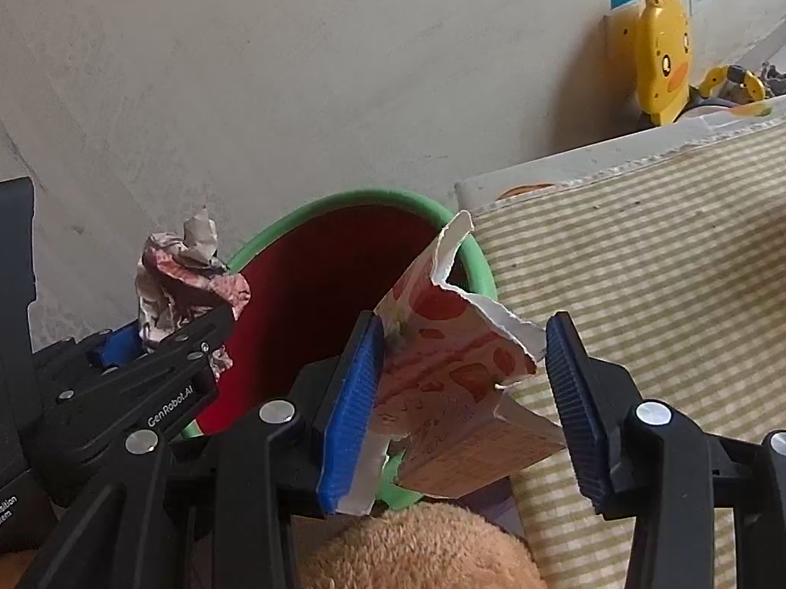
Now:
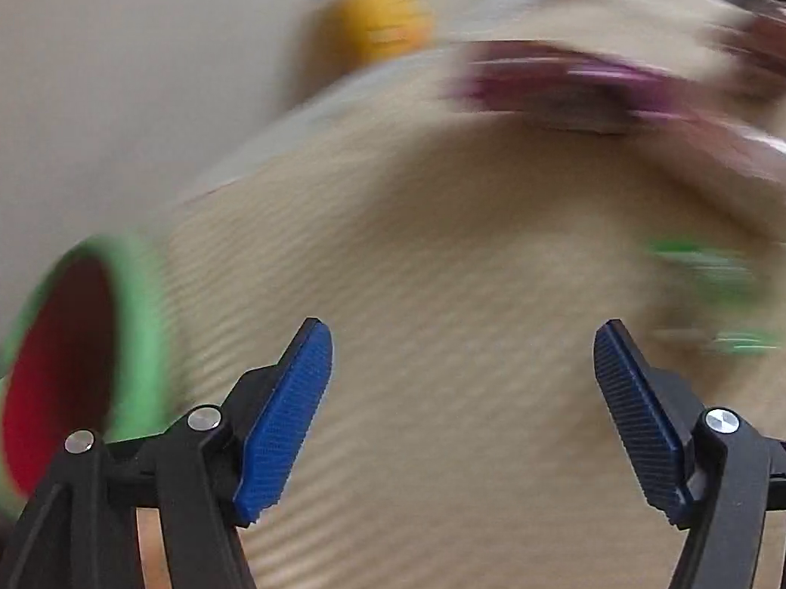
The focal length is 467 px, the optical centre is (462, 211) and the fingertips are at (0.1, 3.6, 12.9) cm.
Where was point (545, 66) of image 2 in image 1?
out of view
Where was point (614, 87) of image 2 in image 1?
out of view
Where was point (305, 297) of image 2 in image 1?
[656, 329]
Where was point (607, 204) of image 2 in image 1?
out of view
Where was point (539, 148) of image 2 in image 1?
out of view
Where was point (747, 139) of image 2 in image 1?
out of view
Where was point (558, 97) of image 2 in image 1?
out of view
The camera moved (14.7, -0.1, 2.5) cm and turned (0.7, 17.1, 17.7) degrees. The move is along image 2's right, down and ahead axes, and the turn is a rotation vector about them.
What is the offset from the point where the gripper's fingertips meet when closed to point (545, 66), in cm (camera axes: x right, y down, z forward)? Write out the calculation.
Same point in image 1: out of view, so can't triangulate
Estimated depth ≈ 25.5 cm
Right of the camera ≈ 4.7 cm
Down from the camera ≈ -8.3 cm
From the fingertips = (right, down, depth) - fingertips = (4.7, -8.3, 25.5) - (0.1, 3.6, 12.9) = (4.6, -11.9, 12.6) cm
If I closed now, would that point be between the fingertips? no
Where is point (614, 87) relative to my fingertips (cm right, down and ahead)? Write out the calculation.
Same point in image 1: out of view, so can't triangulate
Estimated depth ≈ 24.7 cm
Right of the camera ≈ 8.6 cm
Down from the camera ≈ -7.0 cm
From the fingertips = (right, down, depth) - fingertips = (8.6, -7.0, 24.7) - (0.1, 3.6, 12.9) = (8.5, -10.6, 11.8) cm
If I closed now, would that point be between the fingertips? no
